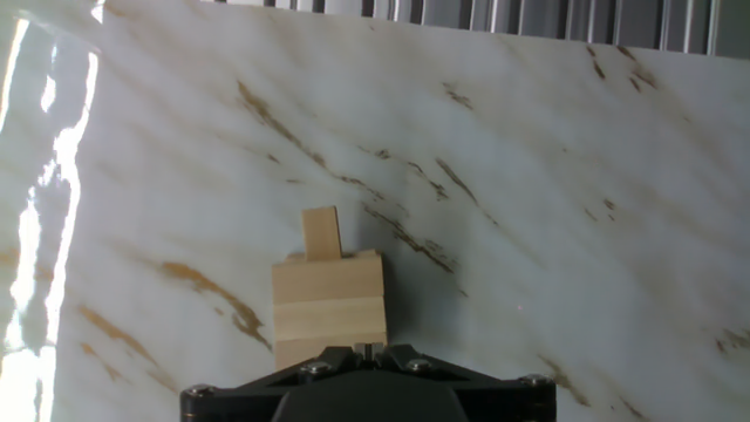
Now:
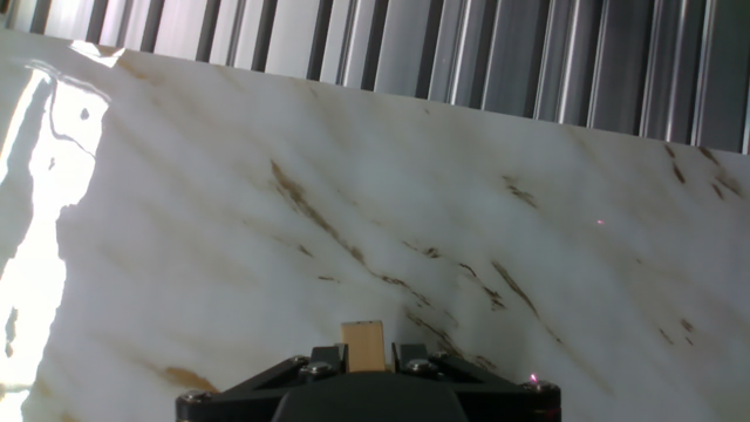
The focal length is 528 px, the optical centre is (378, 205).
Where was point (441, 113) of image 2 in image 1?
[385, 29]
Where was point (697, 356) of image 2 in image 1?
[619, 230]
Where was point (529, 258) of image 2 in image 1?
[468, 154]
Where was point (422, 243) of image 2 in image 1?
[374, 146]
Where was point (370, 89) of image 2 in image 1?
[321, 11]
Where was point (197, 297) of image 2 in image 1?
[184, 202]
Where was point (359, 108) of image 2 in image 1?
[312, 30]
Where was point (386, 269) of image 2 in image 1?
[344, 170]
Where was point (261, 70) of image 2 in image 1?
[224, 1]
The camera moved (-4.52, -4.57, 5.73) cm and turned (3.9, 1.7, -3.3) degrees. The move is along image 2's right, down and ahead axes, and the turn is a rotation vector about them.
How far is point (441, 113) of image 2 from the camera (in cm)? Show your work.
In image 1: (385, 29)
Lens distortion: small
Corrected for the turn = (385, 29) rotated by (-3.9, -1.7, 3.3) degrees = (378, 68)
Disparity in x = 378 − 441 = -63 px
Pixels from centre = 378 − 378 = 0 px
Depth = (focal length × move right − pixels from centre × move ahead) / disparity = (528 × (-4.52) − 0 × 5.73) / (-63) = (-2386.56 − 0) / (-63) = -2386.56 / (-63) = 37.9 cm
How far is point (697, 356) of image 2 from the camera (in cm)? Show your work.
In image 1: (619, 230)
Lens distortion: small
Corrected for the turn = (619, 230) rotated by (-3.9, -1.7, 3.3) degrees = (599, 279)
Disparity in x = 599 − 697 = -98 px
Pixels from centre = 599 − 378 = 221 px
Depth = (focal length × move right − pixels from centre × move ahead) / disparity = (528 × (-4.52) − 221 × 5.73) / (-98) = (-2386.56 − 1266.33) / (-98) = -3652.89 / (-98) = 37.3 cm
